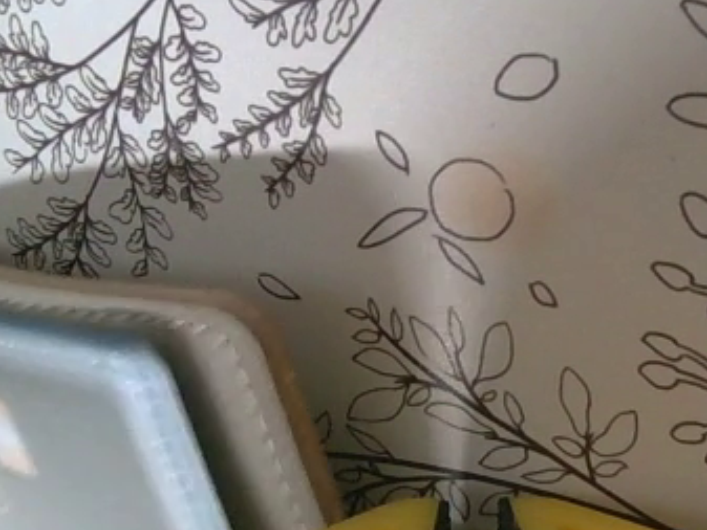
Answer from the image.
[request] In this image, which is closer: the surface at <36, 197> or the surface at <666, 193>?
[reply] The surface at <666, 193> is closer to the camera.
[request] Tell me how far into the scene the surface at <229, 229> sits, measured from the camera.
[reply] Roughly 98 millimetres.
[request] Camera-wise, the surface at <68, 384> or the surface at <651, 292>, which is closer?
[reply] It's the surface at <651, 292>.
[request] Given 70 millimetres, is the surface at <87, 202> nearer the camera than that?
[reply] Nope
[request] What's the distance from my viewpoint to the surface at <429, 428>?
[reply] It's about 94 millimetres away.
